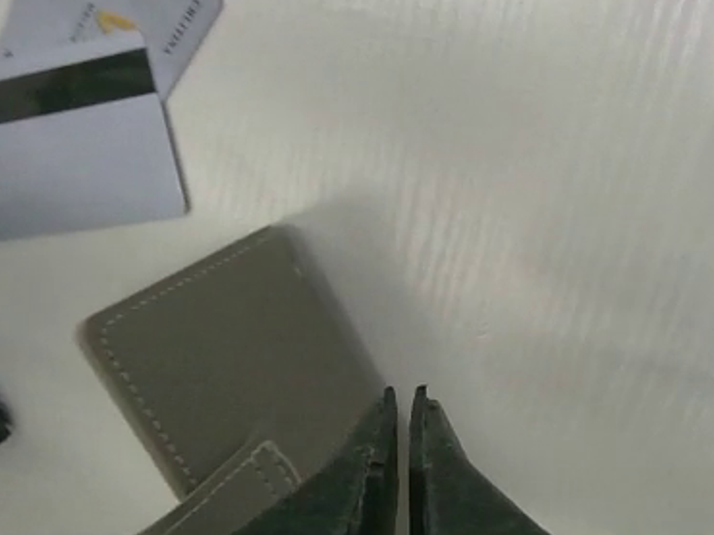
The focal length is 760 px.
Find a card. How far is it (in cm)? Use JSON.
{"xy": [54, 134], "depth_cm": 23.2}
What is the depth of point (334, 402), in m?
0.206
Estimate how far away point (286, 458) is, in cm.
18.1
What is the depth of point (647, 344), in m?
0.203
